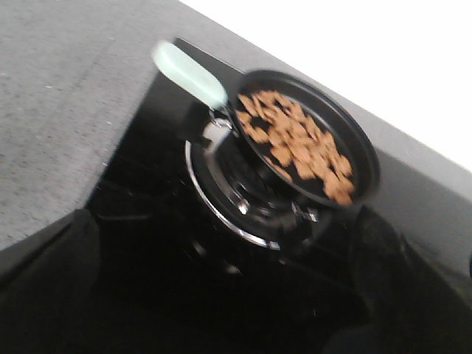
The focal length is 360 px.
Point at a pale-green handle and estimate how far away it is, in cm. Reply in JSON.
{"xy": [182, 70], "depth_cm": 26.0}
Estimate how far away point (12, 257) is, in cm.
7.0
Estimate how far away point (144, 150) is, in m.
0.35
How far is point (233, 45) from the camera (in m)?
0.56
